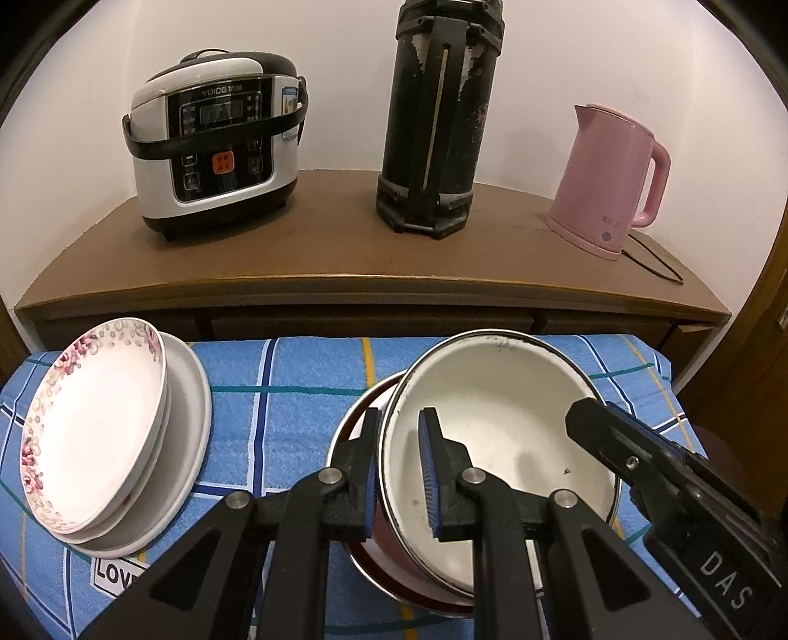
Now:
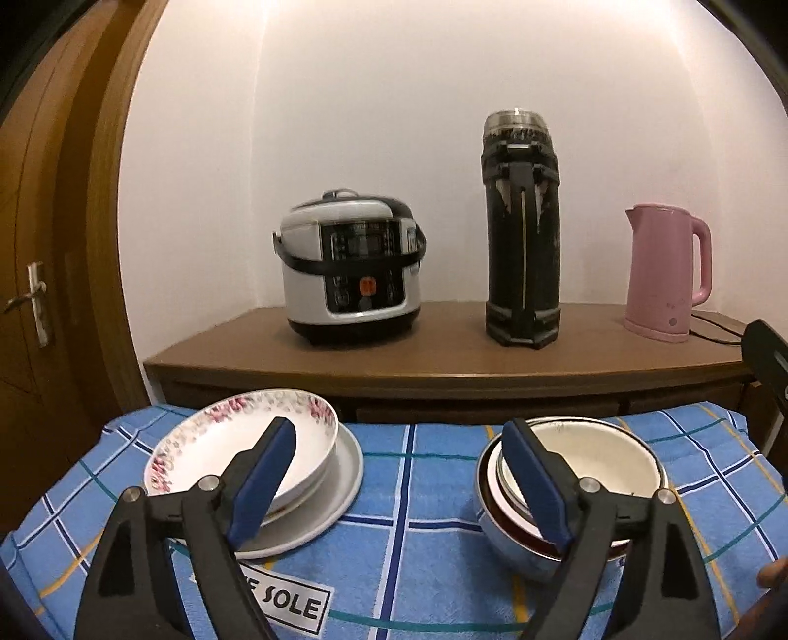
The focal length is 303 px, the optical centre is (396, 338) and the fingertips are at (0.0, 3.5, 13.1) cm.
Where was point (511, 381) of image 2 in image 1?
[397, 284]
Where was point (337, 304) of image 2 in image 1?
[187, 189]
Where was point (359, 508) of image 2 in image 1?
[211, 473]
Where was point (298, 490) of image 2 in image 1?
[137, 471]
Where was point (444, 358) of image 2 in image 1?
[319, 246]
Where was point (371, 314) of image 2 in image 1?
[228, 196]
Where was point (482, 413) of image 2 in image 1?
[360, 320]
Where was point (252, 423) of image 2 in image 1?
[100, 365]
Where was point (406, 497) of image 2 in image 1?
[260, 455]
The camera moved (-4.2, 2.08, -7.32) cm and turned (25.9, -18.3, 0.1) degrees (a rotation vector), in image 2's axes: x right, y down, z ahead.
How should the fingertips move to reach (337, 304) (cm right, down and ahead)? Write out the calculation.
Match in image 1: (187, 189)
Lens distortion: too large to triangulate
Estimated depth: about 37.7 cm
Right of the camera: about -7.5 cm
Down from the camera: about -4.3 cm
Offset = (right, down, depth) - fingertips = (-7.5, -4.3, 37.7) - (0.0, 3.5, 13.1) = (-7.5, -7.8, 24.6) cm
Would closing now pinch that exact spot? no
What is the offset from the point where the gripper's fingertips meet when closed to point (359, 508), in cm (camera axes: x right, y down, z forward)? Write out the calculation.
Match in image 1: (211, 473)
Lens distortion: large, but it has little effect on this depth
Corrected for the turn = (211, 473) rotated by (-25.9, 18.3, -0.1) degrees = (286, 652)
Parallax in y = 652 - 508 = 144 px
Pixels from centre = 652 - 338 = 314 px
Depth = (focal length * move down - pixels from centre * move ahead) / parallax = (303 * 2.08 - 314 * (-7.32)) / 144 = (630.24 - (-2298.48)) / 144 = 2928.72 / 144 = 20.3 cm
Right of the camera: about -2.9 cm
Down from the camera: about 12.9 cm
Offset = (right, down, depth) - fingertips = (-2.9, 12.9, 20.3) - (0.0, 3.5, 13.1) = (-2.9, 9.4, 7.2) cm
Would closing now pinch that exact spot? no
